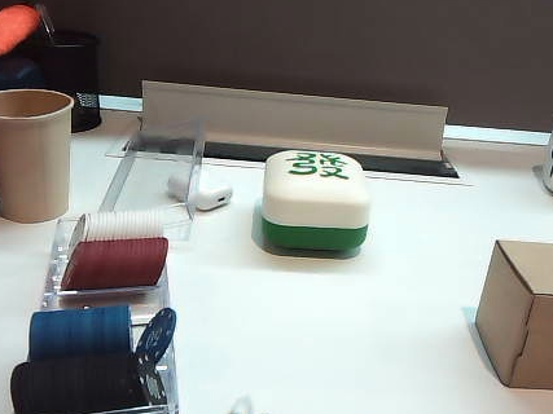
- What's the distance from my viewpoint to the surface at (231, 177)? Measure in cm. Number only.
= 60.6
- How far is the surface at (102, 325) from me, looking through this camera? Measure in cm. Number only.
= 32.2
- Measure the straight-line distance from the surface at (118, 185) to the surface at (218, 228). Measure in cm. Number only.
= 12.3
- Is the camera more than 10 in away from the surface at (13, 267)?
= Yes
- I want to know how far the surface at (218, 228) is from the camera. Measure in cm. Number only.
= 50.9
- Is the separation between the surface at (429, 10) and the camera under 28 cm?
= No
